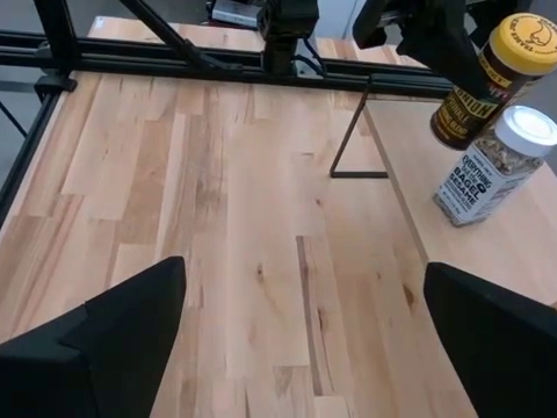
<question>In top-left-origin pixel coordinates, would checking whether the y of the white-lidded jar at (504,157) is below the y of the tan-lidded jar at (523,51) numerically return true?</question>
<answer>No.</answer>
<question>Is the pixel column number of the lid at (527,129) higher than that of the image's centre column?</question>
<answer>Yes.</answer>
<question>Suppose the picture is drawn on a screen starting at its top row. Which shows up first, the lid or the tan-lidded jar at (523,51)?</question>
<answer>The tan-lidded jar.</answer>
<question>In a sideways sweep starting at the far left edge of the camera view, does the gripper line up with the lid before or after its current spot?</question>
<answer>After.</answer>
